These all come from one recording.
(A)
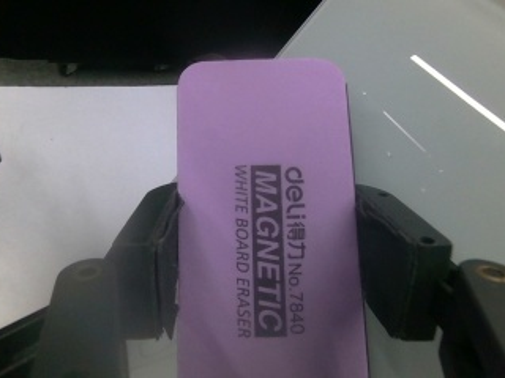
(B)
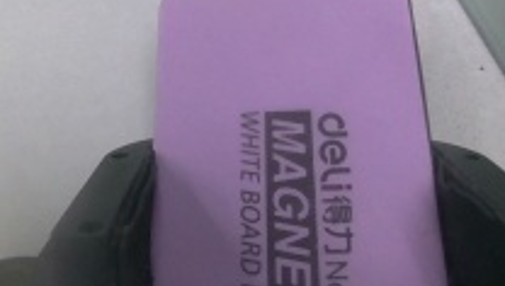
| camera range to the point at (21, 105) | 13.5cm |
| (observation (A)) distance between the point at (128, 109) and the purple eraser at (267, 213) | 38.3cm |
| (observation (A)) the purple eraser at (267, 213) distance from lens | 9.1cm |
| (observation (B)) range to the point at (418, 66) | 8.9cm |
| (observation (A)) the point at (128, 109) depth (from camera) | 42.2cm |
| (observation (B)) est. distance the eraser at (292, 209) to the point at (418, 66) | 3.2cm |
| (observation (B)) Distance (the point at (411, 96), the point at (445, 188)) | 1.6cm |
